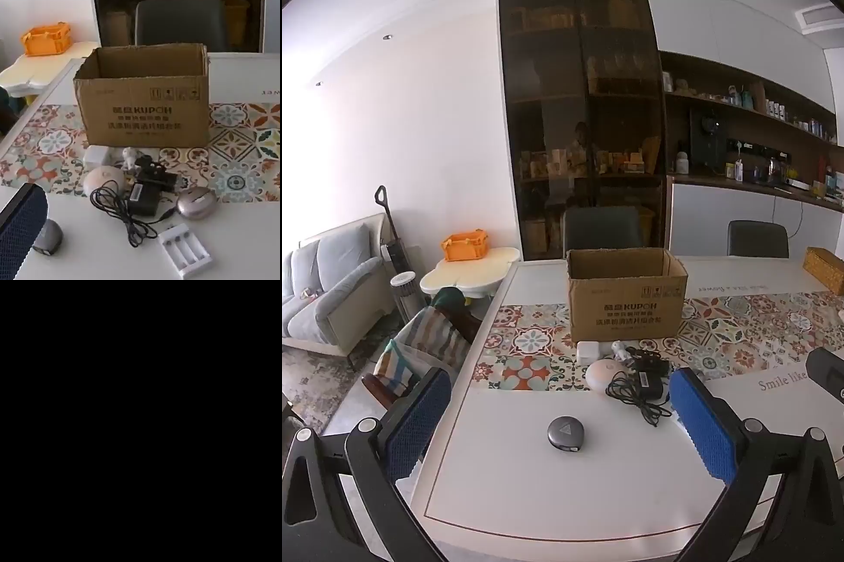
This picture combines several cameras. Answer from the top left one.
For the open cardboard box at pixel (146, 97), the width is 23.0 cm.
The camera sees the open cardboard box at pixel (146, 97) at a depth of 49.1 cm.
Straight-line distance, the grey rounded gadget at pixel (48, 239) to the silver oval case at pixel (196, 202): 22.0 cm.
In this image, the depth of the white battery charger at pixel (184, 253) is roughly 35.6 cm.
